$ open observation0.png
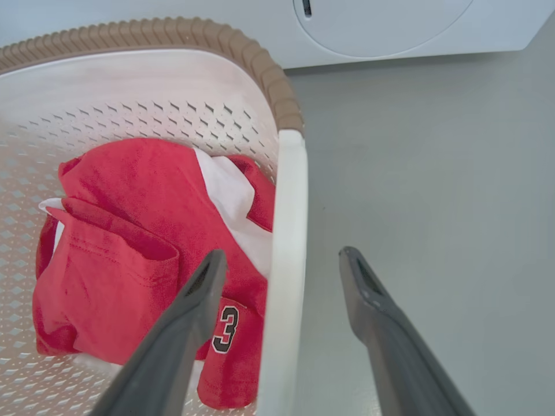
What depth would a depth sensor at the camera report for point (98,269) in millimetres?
It's roughly 194 millimeters from the lens.
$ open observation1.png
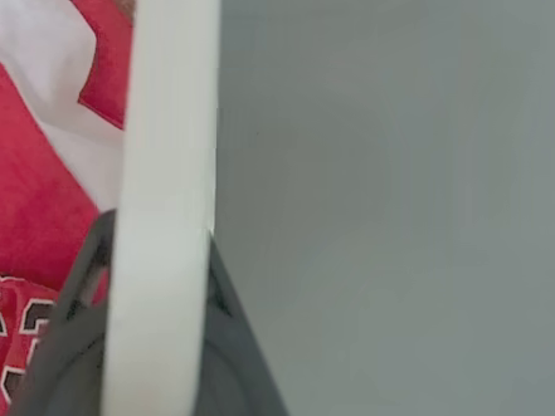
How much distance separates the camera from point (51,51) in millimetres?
Close to 183 millimeters.
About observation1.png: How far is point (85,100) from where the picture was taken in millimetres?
Its depth is about 194 millimeters.
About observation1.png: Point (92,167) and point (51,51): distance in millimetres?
It comes to 40 millimeters.
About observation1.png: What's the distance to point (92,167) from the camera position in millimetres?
Around 185 millimeters.
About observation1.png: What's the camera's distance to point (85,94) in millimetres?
It's roughly 194 millimeters from the lens.
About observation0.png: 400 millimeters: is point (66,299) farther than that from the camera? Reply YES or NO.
NO
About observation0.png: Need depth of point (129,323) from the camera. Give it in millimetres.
Point (129,323) sits about 191 millimeters away.
